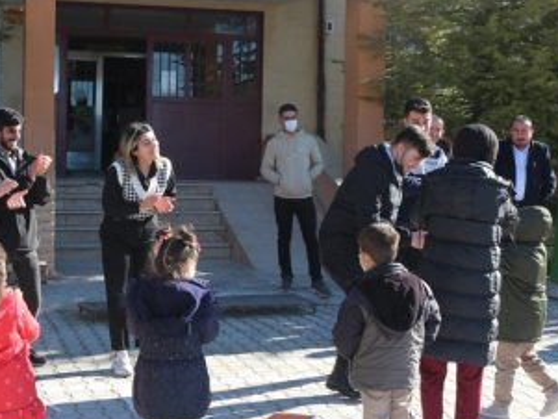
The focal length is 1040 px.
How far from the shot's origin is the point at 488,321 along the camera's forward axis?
16.7ft

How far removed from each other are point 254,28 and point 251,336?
841 centimetres

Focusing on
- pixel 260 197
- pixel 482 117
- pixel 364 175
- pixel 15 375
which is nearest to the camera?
pixel 15 375

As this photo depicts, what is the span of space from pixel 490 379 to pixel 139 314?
3.63m

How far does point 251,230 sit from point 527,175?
439 cm

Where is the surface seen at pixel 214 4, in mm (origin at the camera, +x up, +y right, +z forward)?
(3066, -979, 15634)

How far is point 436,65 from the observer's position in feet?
37.1

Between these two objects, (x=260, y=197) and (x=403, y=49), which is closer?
(x=403, y=49)

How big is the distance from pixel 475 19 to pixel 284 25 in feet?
16.5

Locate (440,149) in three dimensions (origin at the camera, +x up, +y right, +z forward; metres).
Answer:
(0.43, 1.17, 7.68)

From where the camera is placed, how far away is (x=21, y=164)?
22.1 feet

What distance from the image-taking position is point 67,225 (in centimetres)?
1275

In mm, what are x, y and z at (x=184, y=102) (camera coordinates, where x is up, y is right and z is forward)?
(1608, -1430, 15662)

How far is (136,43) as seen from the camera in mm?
15691

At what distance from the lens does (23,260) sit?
6.59 metres

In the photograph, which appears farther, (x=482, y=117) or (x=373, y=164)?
(x=482, y=117)

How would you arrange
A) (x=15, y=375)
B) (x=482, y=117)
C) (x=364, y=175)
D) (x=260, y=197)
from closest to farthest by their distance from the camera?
1. (x=15, y=375)
2. (x=364, y=175)
3. (x=482, y=117)
4. (x=260, y=197)

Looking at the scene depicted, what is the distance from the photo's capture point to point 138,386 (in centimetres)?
437

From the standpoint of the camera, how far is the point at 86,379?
6.90 meters

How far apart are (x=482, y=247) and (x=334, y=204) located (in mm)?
1352

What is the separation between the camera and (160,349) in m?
4.32

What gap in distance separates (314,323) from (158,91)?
24.3 ft
